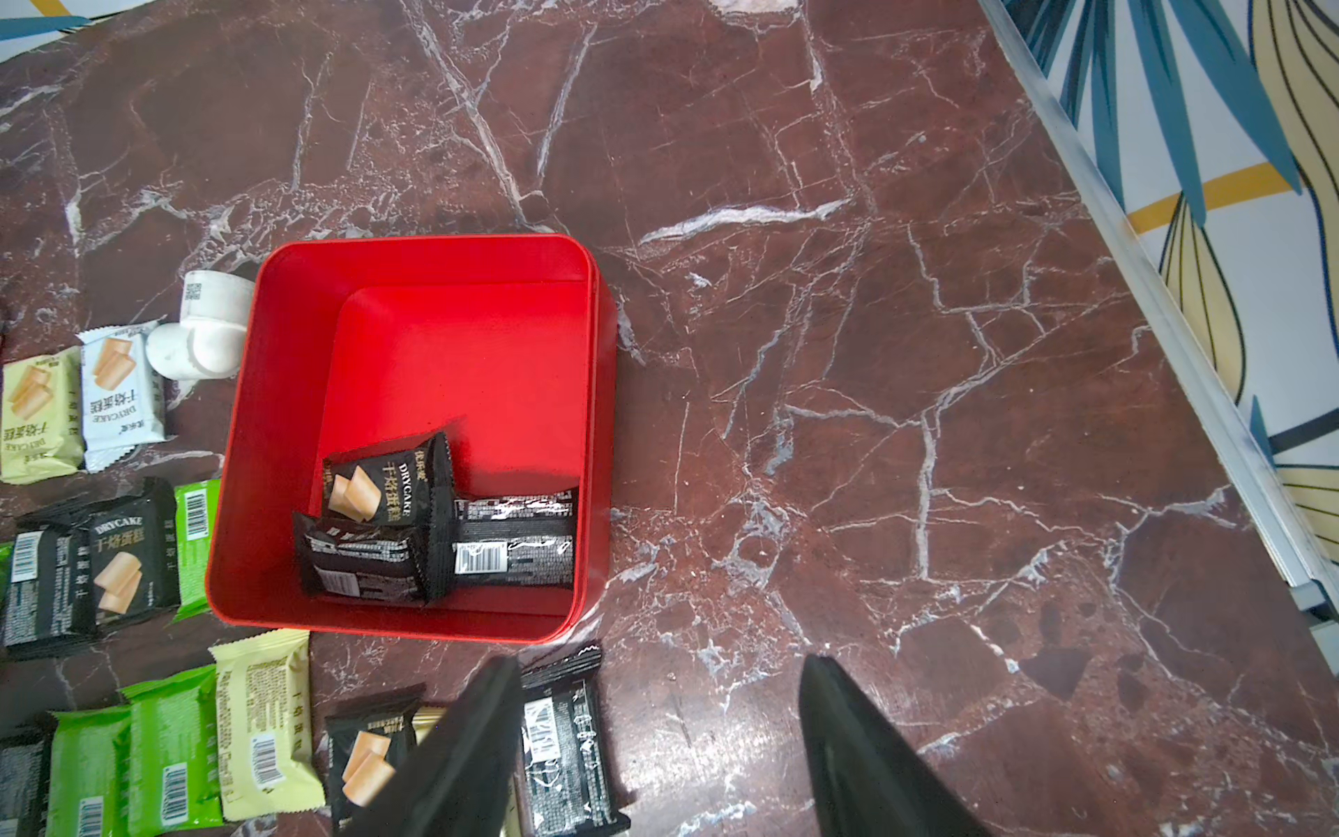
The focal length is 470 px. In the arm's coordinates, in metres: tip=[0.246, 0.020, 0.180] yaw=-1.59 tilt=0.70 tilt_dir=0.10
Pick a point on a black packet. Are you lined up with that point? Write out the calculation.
Black packet: at (565, 754)
Going straight down, the gripper lands at: (690, 586)
Offset right in the image: about -0.064 m
Offset up in the image: about -0.075 m
Image right, in the arm's axes = (cos(yaw), sin(yaw)) = (cos(-1.59), sin(-1.59)) = (-0.019, -1.000)
Image up, in the arm's axes = (-sin(yaw), cos(yaw)) = (1.000, -0.019)
Move = offset right * image right + offset up * image up = -0.064 * (-0.019, -1.000) + (-0.075) * (1.000, -0.019) = (-0.074, 0.065) m
Goal = tip + move = (0.246, 0.020) + (-0.074, 0.065) = (0.172, 0.085) m
Length of the move = sqrt((-0.074)^2 + 0.065^2) = 0.098 m
Lined up (within 0.02 m)? 0.098 >= 0.02, so no
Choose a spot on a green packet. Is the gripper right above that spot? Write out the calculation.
Green packet: at (174, 727)
Going straight down, the gripper lands at: (690, 586)
Offset right in the image: about -0.287 m
Offset up in the image: about -0.075 m
Image right, in the arm's axes = (cos(yaw), sin(yaw)) = (cos(-1.59), sin(-1.59)) = (-0.019, -1.000)
Image up, in the arm's axes = (-sin(yaw), cos(yaw)) = (1.000, -0.019)
Move = offset right * image right + offset up * image up = -0.287 * (-0.019, -1.000) + (-0.075) * (1.000, -0.019) = (-0.070, 0.288) m
Goal = tip + move = (0.246, 0.020) + (-0.070, 0.288) = (0.176, 0.308) m
Length of the move = sqrt((-0.070)^2 + 0.288^2) = 0.296 m
Lined up (within 0.02 m)? 0.296 >= 0.02, so no
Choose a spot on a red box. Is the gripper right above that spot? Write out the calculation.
Red box: at (457, 333)
Going straight down, the gripper lands at: (690, 586)
Offset right in the image: about -0.146 m
Offset up in the image: about 0.140 m
Image right, in the arm's axes = (cos(yaw), sin(yaw)) = (cos(-1.59), sin(-1.59)) = (-0.019, -1.000)
Image up, in the arm's axes = (-sin(yaw), cos(yaw)) = (1.000, -0.019)
Move = offset right * image right + offset up * image up = -0.146 * (-0.019, -1.000) + 0.140 * (1.000, -0.019) = (0.143, 0.143) m
Goal = tip + move = (0.246, 0.020) + (0.143, 0.143) = (0.389, 0.163) m
Length of the move = sqrt(0.143^2 + 0.143^2) = 0.202 m
Lined up (within 0.02 m)? 0.202 >= 0.02, so no
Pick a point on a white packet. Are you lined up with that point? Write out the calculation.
White packet: at (123, 385)
Going straight down, the gripper lands at: (690, 586)
Offset right in the image: about -0.362 m
Offset up in the image: about 0.109 m
Image right, in the arm's axes = (cos(yaw), sin(yaw)) = (cos(-1.59), sin(-1.59)) = (-0.019, -1.000)
Image up, in the arm's axes = (-sin(yaw), cos(yaw)) = (1.000, -0.019)
Move = offset right * image right + offset up * image up = -0.362 * (-0.019, -1.000) + 0.109 * (1.000, -0.019) = (0.116, 0.360) m
Goal = tip + move = (0.246, 0.020) + (0.116, 0.360) = (0.362, 0.380) m
Length of the move = sqrt(0.116^2 + 0.360^2) = 0.378 m
Lined up (within 0.02 m)? 0.378 >= 0.02, so no
